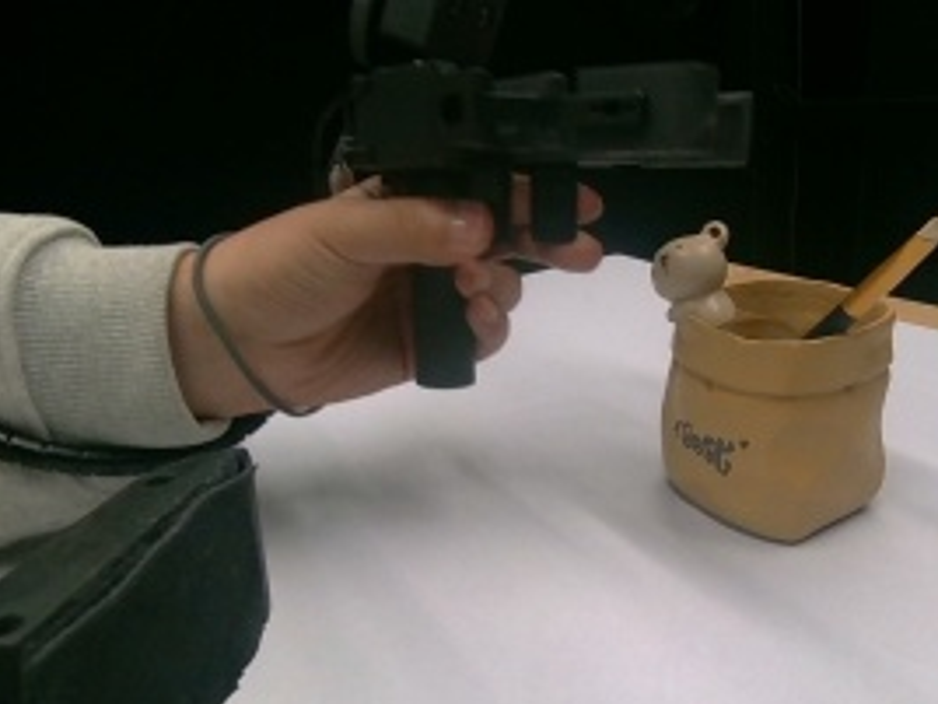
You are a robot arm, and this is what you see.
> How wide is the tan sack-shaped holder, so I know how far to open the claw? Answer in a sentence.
That'd be about 0.077 metres.
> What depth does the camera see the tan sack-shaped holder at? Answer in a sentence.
The tan sack-shaped holder sits about 0.252 metres away.
